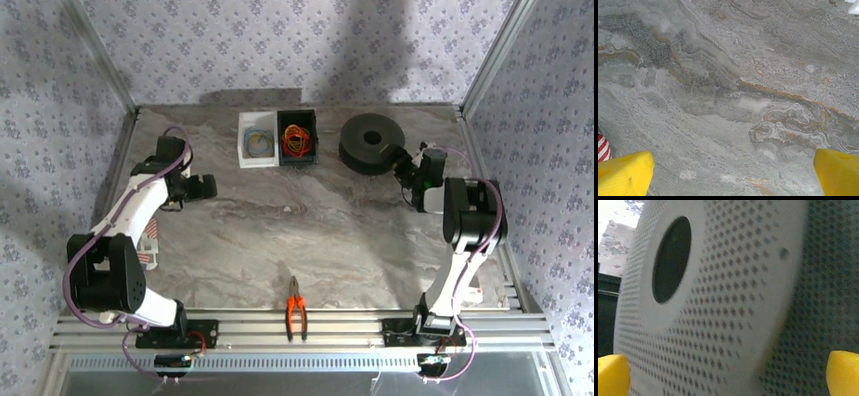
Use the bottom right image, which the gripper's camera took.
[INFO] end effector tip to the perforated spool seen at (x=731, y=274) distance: 0.033 m
